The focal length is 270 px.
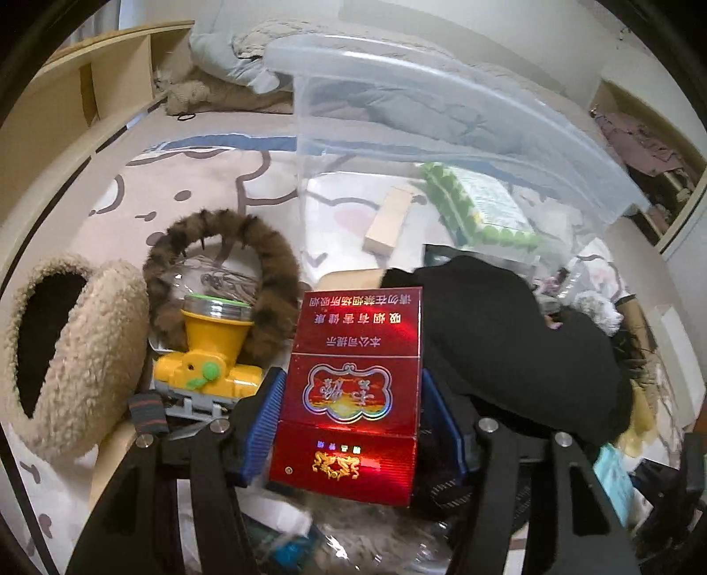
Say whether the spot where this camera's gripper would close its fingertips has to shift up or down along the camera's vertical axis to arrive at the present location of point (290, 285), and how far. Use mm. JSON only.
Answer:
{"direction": "up", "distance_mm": 48}

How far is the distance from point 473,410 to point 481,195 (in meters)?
0.295

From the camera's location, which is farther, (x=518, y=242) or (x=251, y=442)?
(x=518, y=242)

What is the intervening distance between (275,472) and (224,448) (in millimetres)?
35

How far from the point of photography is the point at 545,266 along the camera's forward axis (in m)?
0.323

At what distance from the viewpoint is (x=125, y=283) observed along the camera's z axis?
0.114 m

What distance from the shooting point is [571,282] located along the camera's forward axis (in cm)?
23.9

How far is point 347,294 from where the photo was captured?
126 millimetres

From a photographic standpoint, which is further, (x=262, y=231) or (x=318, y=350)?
(x=262, y=231)

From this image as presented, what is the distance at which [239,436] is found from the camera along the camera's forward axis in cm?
7.1

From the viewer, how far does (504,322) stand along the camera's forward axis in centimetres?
15.2

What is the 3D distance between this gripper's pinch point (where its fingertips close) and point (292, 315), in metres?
0.077

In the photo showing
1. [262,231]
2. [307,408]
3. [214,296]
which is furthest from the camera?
[262,231]

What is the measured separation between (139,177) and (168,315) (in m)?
0.276

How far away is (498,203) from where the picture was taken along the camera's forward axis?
0.953ft

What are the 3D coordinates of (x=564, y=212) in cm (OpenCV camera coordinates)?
(46.9, -19.9, 43.3)

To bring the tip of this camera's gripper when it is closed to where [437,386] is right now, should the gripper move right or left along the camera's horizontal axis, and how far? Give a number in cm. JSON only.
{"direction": "right", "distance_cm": 3.2}

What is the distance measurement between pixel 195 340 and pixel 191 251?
0.431 ft

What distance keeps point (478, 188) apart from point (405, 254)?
0.139 meters

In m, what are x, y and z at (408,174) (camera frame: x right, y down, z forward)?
(0.089, -0.199, 0.381)

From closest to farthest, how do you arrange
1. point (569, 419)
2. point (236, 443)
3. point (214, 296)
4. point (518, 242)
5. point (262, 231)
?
point (236, 443) < point (569, 419) < point (214, 296) < point (262, 231) < point (518, 242)

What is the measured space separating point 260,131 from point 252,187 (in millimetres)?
229

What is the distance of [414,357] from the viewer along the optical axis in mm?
102

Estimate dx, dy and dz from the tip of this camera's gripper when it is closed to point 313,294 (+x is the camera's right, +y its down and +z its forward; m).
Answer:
(-0.018, -0.039, 0.002)

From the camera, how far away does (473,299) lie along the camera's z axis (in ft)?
0.521

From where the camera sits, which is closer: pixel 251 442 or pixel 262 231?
pixel 251 442

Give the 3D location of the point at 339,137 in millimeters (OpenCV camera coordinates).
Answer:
(-20, -289, 414)
